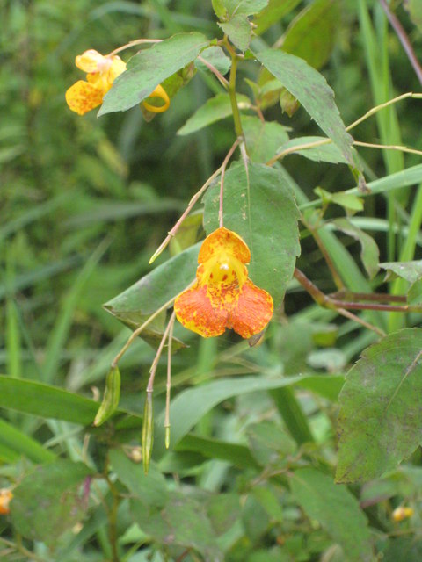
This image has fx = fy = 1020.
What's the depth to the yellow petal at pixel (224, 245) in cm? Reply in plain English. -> Roughly 22.6 centimetres.
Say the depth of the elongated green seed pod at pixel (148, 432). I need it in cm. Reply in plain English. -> It's about 24.4 centimetres away.
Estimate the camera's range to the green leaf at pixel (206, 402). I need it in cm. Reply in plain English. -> About 32.2 centimetres from the camera.
